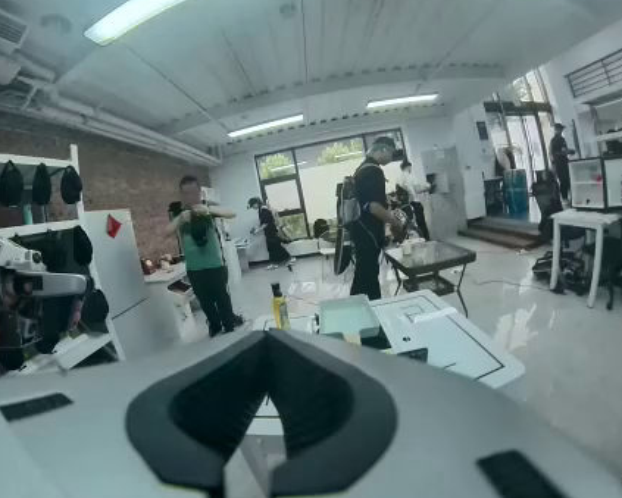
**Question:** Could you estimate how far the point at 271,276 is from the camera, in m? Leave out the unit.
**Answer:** 3.820

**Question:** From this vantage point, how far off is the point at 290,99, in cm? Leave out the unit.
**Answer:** 254.0

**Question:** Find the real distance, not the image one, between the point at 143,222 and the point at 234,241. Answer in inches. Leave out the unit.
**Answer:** 77.1

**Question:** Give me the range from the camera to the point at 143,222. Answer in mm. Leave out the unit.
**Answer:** 2358

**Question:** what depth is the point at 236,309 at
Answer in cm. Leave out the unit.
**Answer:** 276.9

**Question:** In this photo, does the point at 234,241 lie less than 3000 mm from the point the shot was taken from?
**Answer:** no

